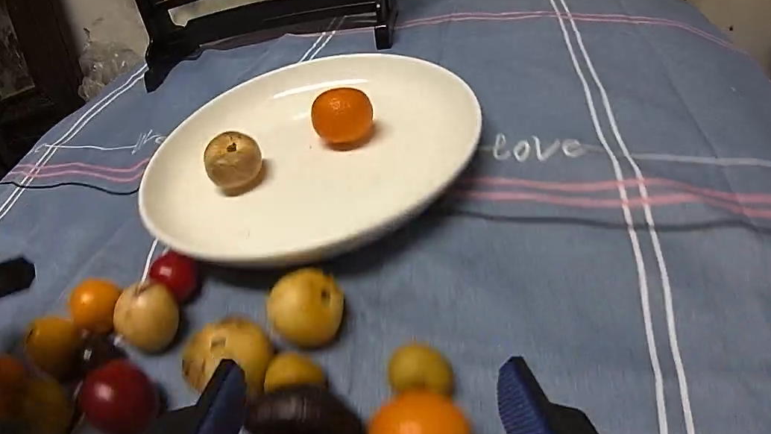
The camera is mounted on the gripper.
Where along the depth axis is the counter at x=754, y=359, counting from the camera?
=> 0.164m.
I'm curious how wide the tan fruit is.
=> 0.043m.
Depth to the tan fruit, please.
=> 0.315m.
